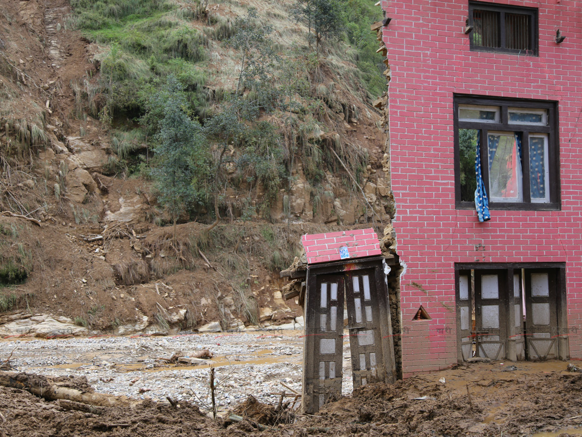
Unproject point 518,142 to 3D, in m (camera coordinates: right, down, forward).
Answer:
(3.55, -1.18, 7.90)

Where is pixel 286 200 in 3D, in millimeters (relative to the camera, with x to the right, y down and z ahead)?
(-221, -802, 21954)

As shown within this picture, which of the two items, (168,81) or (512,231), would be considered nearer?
(512,231)

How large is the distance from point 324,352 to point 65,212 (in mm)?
15939

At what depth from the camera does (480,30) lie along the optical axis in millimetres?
7893

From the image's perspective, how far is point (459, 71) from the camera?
7.55 meters

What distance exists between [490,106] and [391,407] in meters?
4.72

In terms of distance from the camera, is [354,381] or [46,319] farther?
[46,319]

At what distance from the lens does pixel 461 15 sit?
301 inches

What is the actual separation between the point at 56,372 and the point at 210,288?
342 inches

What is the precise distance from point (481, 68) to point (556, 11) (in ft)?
5.31

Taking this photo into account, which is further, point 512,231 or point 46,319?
point 46,319

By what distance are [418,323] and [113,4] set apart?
28085 millimetres

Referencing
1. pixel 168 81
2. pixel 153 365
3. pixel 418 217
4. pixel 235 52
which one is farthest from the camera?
pixel 235 52

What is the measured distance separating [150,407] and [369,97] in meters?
25.1

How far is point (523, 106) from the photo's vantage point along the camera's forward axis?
7.81 meters

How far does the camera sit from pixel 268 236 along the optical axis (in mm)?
20765

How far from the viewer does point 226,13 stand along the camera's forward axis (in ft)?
93.4

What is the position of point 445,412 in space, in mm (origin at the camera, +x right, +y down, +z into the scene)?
(1746, 2196, 5709)

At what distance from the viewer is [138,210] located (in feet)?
68.3

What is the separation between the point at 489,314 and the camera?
768 centimetres

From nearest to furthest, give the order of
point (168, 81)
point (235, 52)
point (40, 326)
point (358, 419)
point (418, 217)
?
point (358, 419)
point (418, 217)
point (40, 326)
point (168, 81)
point (235, 52)

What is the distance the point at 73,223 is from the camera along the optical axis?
19.5 m
